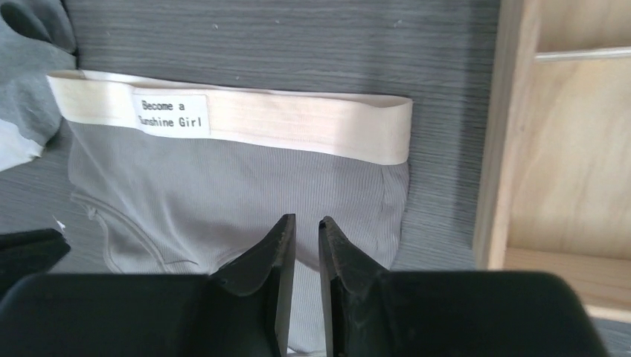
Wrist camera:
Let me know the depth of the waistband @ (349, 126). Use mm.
Around 191 mm.
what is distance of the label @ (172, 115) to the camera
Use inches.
Around 9.2 in.
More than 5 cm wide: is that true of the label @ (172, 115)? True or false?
False.
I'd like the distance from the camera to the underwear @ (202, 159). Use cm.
Around 24.9 cm.
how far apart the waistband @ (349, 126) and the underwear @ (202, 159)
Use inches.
Around 4.8 in.
